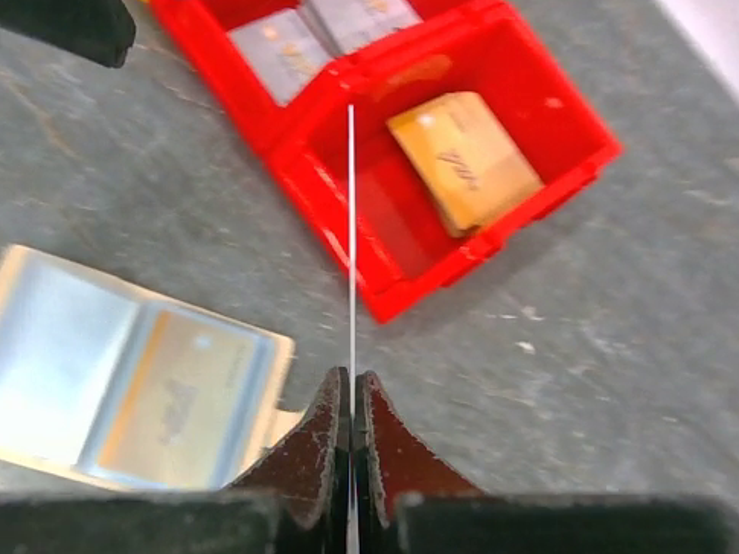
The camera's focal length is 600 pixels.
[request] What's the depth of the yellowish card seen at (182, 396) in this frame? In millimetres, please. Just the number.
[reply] 306
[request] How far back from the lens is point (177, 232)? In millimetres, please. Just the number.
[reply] 347
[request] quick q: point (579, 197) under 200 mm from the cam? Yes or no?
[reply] No.
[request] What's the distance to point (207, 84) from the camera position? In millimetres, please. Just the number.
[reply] 354
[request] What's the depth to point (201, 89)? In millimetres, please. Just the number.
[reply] 386
